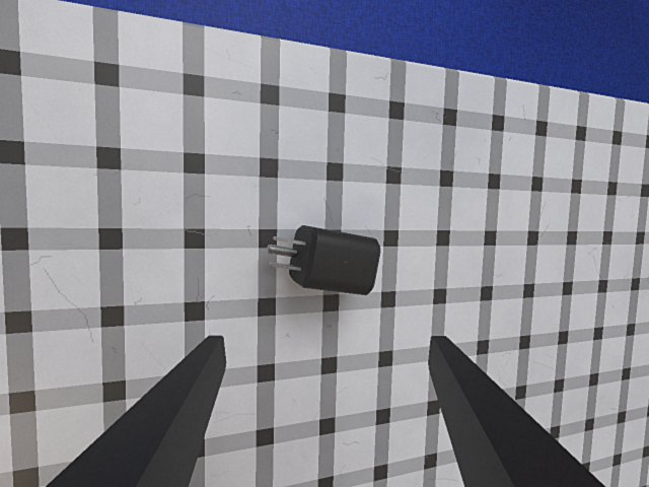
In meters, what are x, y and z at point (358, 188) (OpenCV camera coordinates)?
(0.020, -0.032, 0.226)

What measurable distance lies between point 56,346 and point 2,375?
0.079ft

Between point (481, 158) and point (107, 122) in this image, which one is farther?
point (481, 158)

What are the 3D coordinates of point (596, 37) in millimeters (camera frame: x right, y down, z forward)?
(884, -670, 1271)

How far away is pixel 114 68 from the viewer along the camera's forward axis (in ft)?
0.59

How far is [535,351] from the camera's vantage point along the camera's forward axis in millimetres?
287

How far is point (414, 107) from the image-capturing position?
23.3 cm

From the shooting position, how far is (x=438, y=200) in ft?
0.81

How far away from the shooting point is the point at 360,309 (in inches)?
9.23

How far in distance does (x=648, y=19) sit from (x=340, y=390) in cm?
178.1

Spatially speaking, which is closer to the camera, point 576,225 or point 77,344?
point 77,344

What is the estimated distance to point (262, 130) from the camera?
0.671 ft

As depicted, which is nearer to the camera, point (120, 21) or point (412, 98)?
point (120, 21)

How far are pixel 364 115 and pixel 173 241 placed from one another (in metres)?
0.12

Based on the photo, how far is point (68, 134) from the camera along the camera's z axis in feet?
0.58

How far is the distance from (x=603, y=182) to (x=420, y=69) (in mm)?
174

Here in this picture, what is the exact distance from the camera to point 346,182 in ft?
0.73

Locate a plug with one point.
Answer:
[330,260]
